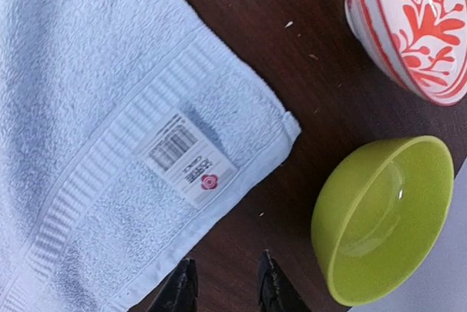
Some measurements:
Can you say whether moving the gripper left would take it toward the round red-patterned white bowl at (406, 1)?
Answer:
No.
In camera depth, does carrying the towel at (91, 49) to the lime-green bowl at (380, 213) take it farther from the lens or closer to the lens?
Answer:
Farther.
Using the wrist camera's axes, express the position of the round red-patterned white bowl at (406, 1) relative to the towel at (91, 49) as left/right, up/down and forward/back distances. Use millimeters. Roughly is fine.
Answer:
192 millimeters to the right; 49 millimeters up; 22 millimeters forward.
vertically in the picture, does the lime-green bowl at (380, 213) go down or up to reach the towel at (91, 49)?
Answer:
Up.
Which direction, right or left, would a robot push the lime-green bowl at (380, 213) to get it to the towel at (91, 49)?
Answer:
Left.
